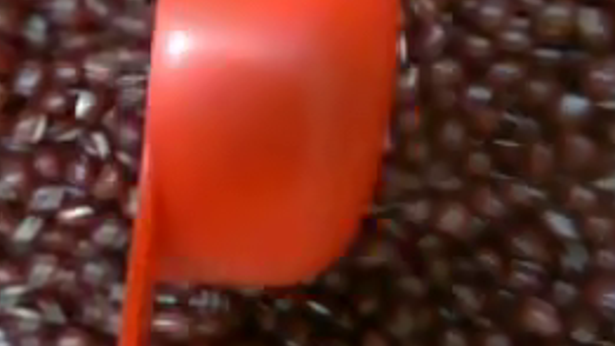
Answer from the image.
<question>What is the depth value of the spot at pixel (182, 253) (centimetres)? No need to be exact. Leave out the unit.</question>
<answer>10</answer>
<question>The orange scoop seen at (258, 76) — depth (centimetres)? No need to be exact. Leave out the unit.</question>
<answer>9</answer>
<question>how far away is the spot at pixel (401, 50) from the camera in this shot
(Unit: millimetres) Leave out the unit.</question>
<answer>137</answer>
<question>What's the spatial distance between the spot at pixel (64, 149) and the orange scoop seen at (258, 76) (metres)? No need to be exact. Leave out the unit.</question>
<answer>0.05</answer>
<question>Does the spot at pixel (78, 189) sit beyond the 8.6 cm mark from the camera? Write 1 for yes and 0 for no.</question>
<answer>1</answer>
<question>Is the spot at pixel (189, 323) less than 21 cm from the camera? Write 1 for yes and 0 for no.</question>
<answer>1</answer>
